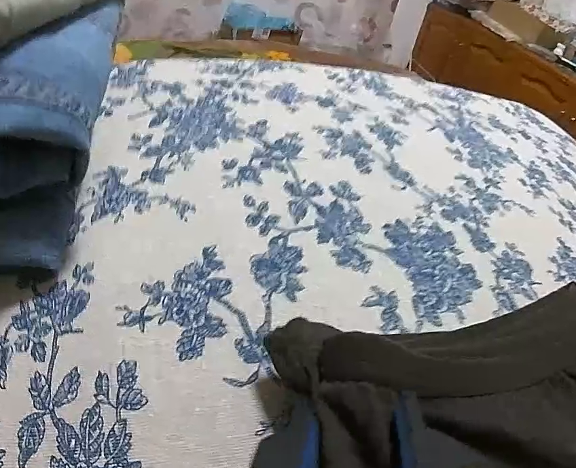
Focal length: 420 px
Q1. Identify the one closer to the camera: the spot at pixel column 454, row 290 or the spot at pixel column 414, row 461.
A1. The closer one is the spot at pixel column 414, row 461.

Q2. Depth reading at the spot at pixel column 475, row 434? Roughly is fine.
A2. About 12 centimeters.

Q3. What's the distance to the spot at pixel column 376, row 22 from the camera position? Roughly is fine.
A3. Roughly 192 centimeters from the viewpoint.

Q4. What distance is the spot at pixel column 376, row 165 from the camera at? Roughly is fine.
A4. It's roughly 26 centimeters from the lens.

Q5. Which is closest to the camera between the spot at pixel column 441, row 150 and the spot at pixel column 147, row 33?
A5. The closer one is the spot at pixel column 441, row 150.

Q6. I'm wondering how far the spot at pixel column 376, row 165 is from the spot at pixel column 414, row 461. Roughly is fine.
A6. I get 21 centimeters.

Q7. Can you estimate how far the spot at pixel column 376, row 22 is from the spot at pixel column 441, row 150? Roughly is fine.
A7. About 194 centimeters apart.

